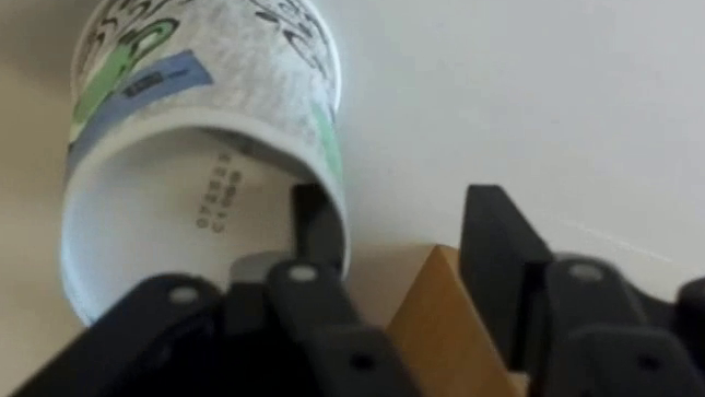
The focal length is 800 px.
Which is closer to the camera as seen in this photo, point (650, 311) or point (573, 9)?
point (650, 311)

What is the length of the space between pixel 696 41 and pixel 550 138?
0.186 ft

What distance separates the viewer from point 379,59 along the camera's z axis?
0.270 meters

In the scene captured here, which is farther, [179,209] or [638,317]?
[179,209]

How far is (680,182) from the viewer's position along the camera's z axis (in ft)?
1.007

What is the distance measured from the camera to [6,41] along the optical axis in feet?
0.809

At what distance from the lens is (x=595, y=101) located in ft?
0.947

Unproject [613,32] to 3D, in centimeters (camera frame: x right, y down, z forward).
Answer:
(8.6, -5.6, 27.8)

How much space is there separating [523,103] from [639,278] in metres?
0.088

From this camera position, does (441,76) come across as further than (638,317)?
Yes

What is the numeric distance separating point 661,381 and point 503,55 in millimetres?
189

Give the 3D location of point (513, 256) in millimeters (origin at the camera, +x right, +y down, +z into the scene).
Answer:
(27, 10, 145)

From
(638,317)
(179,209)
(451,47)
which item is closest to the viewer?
(638,317)

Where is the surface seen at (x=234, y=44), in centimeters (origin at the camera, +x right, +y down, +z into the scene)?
(-2.8, -3.7, 18.8)

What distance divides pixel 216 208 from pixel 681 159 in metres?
0.195

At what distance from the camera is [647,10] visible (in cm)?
27.7

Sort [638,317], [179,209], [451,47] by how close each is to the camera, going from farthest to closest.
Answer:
[451,47] > [179,209] > [638,317]

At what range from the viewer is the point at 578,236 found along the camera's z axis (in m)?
0.311

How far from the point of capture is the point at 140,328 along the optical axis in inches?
4.31

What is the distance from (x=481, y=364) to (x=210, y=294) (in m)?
0.144

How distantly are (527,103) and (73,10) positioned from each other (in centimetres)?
15.6

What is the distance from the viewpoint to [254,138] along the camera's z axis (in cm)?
16.4

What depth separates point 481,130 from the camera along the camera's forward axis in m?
0.287
